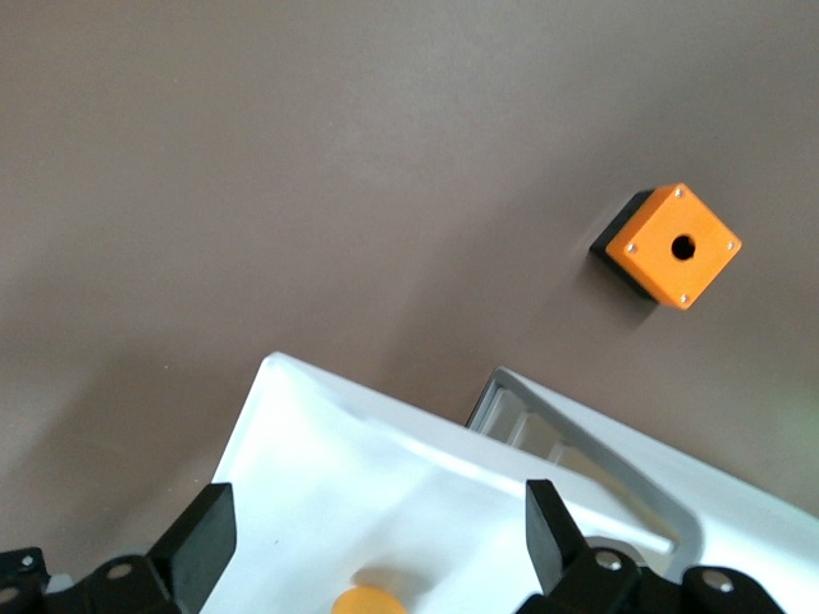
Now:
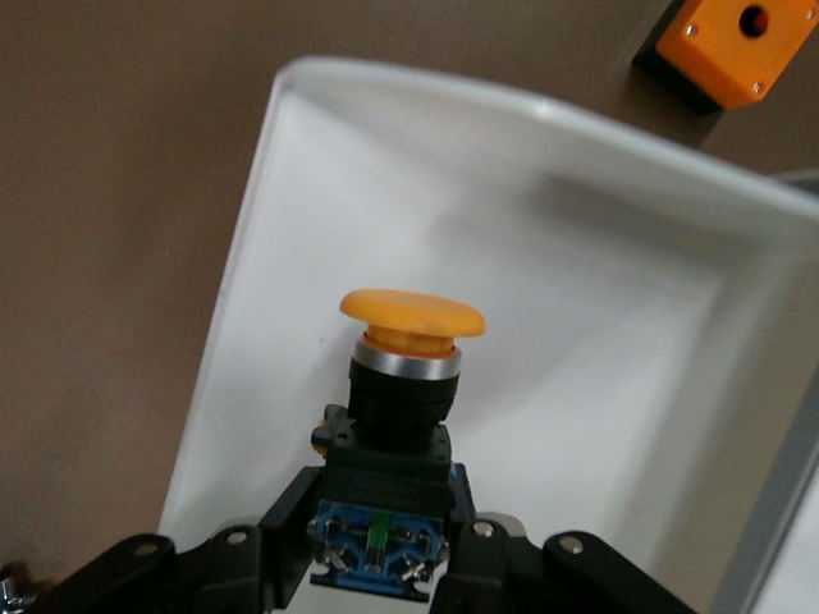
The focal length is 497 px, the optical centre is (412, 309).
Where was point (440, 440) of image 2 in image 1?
out of view
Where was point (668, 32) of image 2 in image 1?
[616, 240]
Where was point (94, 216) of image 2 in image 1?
[106, 328]
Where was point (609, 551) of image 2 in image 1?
on the gripper
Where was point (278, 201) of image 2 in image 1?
[255, 440]
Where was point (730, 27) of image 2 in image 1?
[663, 250]
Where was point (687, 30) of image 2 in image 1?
[629, 247]
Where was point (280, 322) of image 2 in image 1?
[245, 526]
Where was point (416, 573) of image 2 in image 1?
out of view
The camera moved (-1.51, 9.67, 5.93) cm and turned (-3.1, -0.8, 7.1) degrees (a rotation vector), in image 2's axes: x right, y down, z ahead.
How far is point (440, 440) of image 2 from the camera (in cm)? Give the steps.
In image 1: out of view, so can't triangulate
Estimated depth ~ 13.8 cm
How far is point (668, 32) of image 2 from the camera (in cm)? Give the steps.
In image 1: (616, 240)
Lens distortion: small
With the camera's turn undone = (616, 240) rotated by (3.1, 0.8, -7.1) degrees = (614, 186)
Disparity in y = 186 - 32 = 154 px
Pixels from centre = 186 - 309 = -123 px
Depth = (focal length * move down - pixels from centre * move ahead) / disparity = (497 * 9.67 - (-123) * 5.93) / 154 = (4805.99 - (-729.39)) / 154 = 5535.38 / 154 = 35.9 cm
